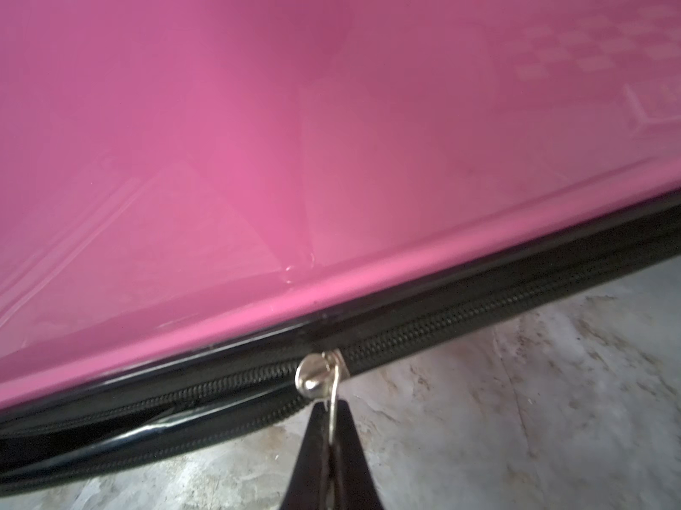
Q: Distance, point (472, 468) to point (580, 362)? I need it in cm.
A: The distance is about 8.9 centimeters.
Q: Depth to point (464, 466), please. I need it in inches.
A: 6.5 inches from the camera.
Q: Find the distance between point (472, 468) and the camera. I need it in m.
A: Its depth is about 0.165 meters.
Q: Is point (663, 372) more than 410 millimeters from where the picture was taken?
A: No
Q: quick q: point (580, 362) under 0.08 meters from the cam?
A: No
